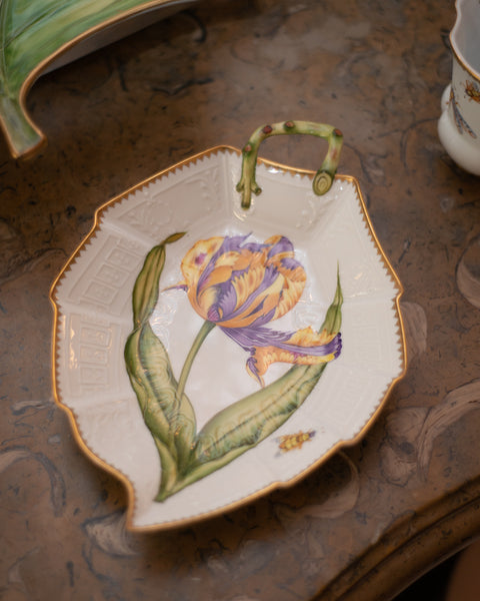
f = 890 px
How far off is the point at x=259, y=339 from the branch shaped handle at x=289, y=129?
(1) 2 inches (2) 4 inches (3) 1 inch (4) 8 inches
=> 2
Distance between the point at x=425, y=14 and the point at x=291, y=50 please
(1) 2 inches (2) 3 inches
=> 2
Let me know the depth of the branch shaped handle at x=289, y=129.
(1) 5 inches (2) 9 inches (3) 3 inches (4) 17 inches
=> 4
